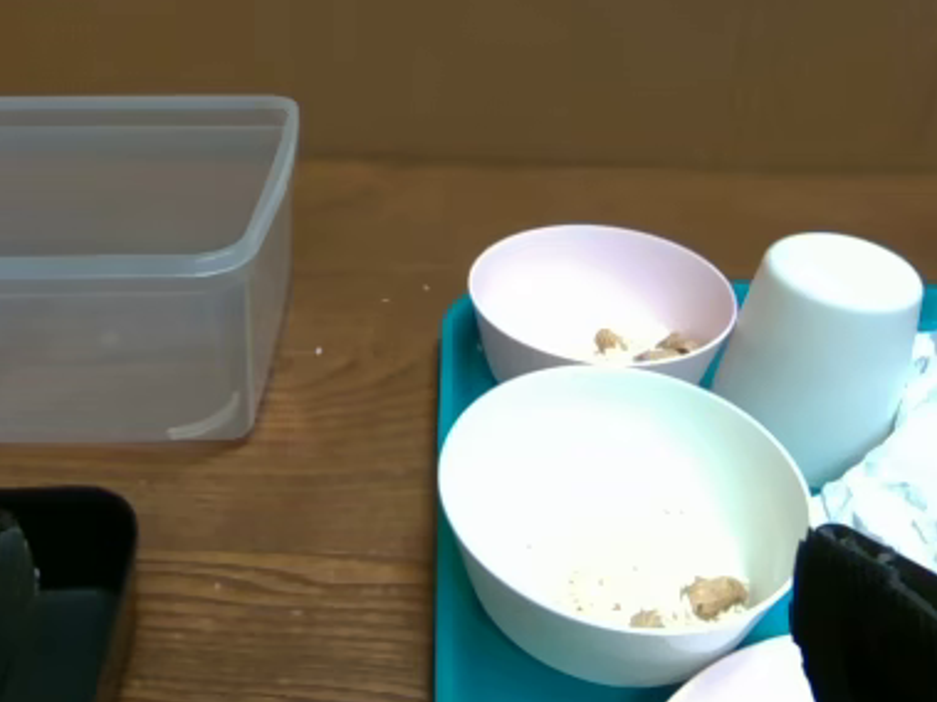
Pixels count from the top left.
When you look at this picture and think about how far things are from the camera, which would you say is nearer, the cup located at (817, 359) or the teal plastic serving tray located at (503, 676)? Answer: teal plastic serving tray
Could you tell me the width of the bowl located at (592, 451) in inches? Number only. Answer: 4.5
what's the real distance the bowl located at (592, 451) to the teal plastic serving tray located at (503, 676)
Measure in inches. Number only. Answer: 3.4
